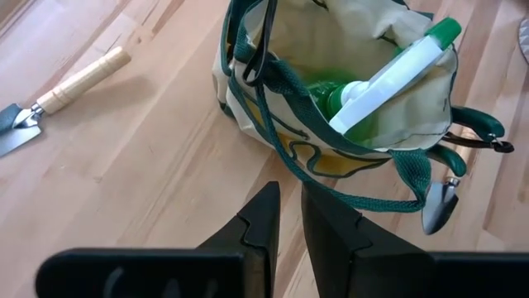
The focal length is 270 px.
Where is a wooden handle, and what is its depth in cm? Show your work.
Location: (64, 93)
Opposite edges: (43, 108), (125, 52)
Size in the image = sqrt((125 - 43)**2 + (108 - 52)**2) = 99 px
Real size ~ 9.1 cm
Depth = focal length * real size / size in the image = 270 * 9.1 / 99 = 24.8 cm
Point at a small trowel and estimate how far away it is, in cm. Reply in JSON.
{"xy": [19, 119], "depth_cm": 24.5}
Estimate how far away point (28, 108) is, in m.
0.25
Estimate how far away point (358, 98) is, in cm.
18.8
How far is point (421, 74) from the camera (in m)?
0.19
